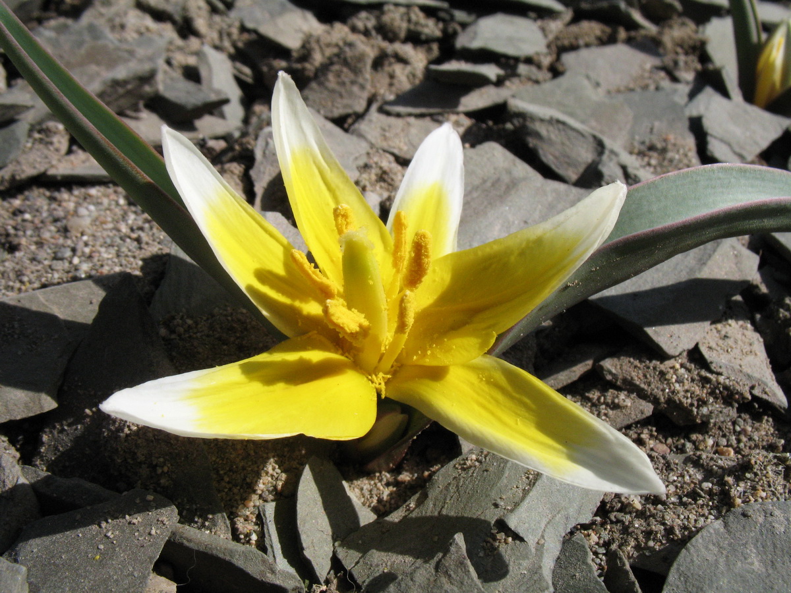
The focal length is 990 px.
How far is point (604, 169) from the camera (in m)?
0.16
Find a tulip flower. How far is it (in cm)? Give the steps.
Pixel: (386, 311)
Endpoints: (192, 217), (647, 458)
Span in the image = √((647 − 192)² + (458 − 217)²) = 515 px
True span ≈ 5.6 cm
Distance = focal length × true span ÷ span in the image = 990 × 5.6 ÷ 515 = 10.8 cm
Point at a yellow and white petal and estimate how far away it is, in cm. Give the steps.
Pixel: (527, 424)
Endpoints: (399, 370), (662, 483)
Span in the image = √((662 − 399)² + (483 − 370)²) = 286 px
True span ≈ 2.9 cm
Distance = focal length × true span ÷ span in the image = 990 × 2.9 ÷ 286 = 10.0 cm
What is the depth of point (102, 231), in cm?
14.9
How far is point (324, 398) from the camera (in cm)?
10.4
